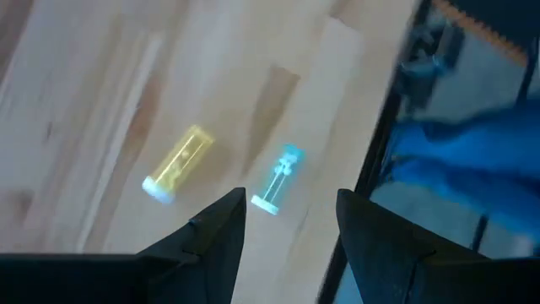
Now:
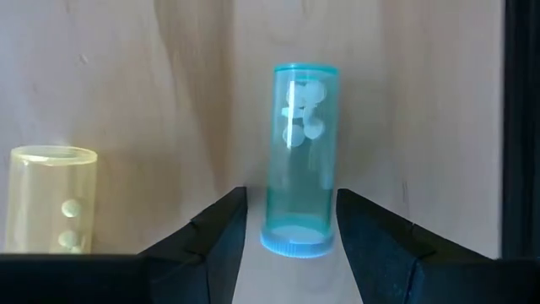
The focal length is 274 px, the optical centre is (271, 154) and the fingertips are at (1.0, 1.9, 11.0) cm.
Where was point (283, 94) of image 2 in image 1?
[282, 154]
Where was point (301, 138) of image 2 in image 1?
[281, 172]
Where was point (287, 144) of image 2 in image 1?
[275, 173]
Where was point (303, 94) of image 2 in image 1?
[289, 157]
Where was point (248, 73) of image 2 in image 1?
[276, 139]
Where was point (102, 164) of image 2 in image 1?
[212, 146]
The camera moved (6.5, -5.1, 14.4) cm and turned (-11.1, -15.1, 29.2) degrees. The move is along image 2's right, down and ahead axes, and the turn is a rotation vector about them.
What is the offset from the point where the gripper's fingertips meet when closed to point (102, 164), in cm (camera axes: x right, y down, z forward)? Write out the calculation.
In image 1: (212, 146)
Lens distortion: small
Without the rotation = (212, 146) rotated by (11.1, 15.1, -29.2) degrees = (272, 107)
Shift in x = 272 − 102 = 170 px
Pixels from centre = 272 − 271 = 1 px
Depth = (focal length × move right − pixels from centre × move ahead) ÷ shift = (274 × 6.5 − 1 × 14.4) ÷ 170 = (1781 − 14.4) ÷ 170 = 1766.6 ÷ 170 = 10.4 cm
Right of the camera = (x − centre x) × depth ÷ focal length = (102 − 271) × 10.4 ÷ 274 = -6.4 cm
Down from the camera = (y − centre y) × depth ÷ focal length = (164 − 154) × 10.4 ÷ 274 = 0.4 cm
Offset = (right, down, depth) − fingertips = (-6.4, 0.4, 10.4) − (1.0, 1.9, 11.0) = (-7.4, -1.5, -0.6) cm
Would the fingertips close on that exact spot? no
